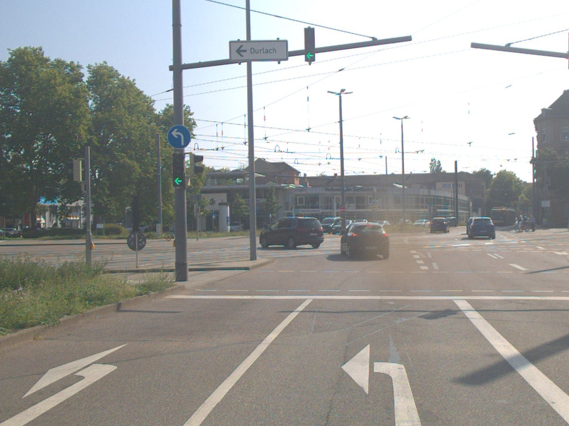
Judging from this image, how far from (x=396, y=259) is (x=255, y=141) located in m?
7.32

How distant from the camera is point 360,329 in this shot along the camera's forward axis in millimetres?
9298

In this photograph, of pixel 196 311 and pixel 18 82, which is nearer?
pixel 196 311

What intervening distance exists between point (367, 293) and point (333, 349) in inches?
240

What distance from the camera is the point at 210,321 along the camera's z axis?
9963 mm

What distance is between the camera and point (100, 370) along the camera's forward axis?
6.77 m

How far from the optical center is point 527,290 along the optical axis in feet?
47.3

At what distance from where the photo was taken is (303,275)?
726 inches

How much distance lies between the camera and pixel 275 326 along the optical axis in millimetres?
9454

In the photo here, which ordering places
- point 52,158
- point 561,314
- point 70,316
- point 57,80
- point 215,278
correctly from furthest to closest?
point 52,158 → point 57,80 → point 215,278 → point 561,314 → point 70,316

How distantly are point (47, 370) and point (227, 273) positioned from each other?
12228 millimetres

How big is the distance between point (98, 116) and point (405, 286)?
65326 mm

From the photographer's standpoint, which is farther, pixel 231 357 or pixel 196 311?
pixel 196 311

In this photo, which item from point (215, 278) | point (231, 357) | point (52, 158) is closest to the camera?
point (231, 357)

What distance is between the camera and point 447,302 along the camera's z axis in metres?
12.4

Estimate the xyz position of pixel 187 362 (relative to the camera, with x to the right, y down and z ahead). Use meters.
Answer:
(-1.05, 1.55, 7.16)

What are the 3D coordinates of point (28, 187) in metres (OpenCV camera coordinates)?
(-27.18, -2.52, 71.33)

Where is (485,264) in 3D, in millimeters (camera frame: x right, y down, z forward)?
(7237, 1780, 23126)

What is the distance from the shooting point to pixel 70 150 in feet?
235

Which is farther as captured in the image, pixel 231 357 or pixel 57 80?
pixel 57 80

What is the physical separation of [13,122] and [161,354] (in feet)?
231

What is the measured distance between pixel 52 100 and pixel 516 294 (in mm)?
61797

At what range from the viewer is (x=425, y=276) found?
61.3 ft
